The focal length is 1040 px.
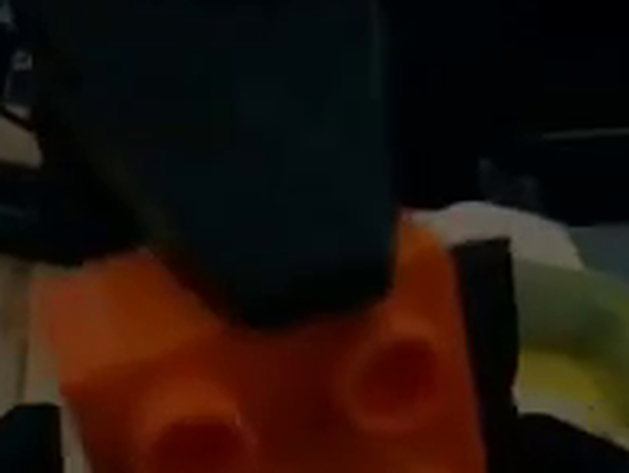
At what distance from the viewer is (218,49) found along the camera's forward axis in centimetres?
9.4

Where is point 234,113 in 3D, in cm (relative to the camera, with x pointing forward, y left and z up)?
(8.8, 0.7, 1.0)

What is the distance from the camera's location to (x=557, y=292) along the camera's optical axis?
701 mm

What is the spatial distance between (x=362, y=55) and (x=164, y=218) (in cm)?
2.3

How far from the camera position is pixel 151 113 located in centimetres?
9.0

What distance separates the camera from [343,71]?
0.089 meters

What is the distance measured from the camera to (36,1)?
103 mm

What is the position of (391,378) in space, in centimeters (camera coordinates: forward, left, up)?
(8.4, -0.6, -1.1)

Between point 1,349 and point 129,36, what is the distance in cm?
46.7

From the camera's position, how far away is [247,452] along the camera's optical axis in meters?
0.079

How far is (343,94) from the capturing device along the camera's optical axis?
87 millimetres

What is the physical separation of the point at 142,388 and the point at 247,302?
0.034 ft

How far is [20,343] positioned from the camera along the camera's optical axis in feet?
1.784

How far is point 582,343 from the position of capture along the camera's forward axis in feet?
2.318

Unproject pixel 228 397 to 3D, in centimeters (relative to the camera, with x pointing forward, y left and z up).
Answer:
(7.8, 0.7, -1.2)
